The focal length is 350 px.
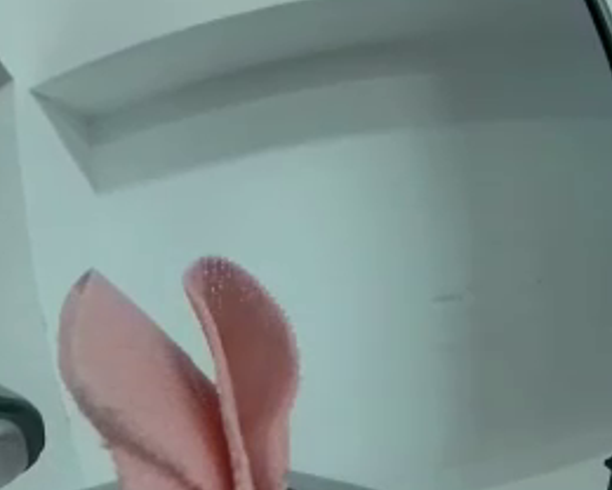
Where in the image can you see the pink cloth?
(205,434)

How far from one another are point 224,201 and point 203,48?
23.7cm

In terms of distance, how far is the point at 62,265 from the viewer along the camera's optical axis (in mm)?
439

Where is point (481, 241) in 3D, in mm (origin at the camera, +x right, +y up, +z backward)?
(289, 9, -577)

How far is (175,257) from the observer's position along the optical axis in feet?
1.857

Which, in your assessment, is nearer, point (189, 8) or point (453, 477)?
point (189, 8)

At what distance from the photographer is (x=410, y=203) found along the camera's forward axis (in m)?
0.576

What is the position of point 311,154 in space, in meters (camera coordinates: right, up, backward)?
(0.011, 0.146, -0.574)

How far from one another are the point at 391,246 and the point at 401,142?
16.8 cm

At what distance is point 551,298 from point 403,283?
276 millimetres

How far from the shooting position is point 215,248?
1.862ft

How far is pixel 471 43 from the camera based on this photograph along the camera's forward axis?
58.0 cm

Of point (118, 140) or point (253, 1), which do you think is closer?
point (253, 1)

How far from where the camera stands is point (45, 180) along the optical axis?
0.434m

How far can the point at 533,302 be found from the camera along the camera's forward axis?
1.890ft

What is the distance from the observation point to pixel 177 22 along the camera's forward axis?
420 millimetres

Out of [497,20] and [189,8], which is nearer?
[189,8]

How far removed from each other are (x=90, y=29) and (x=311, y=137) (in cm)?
37.3
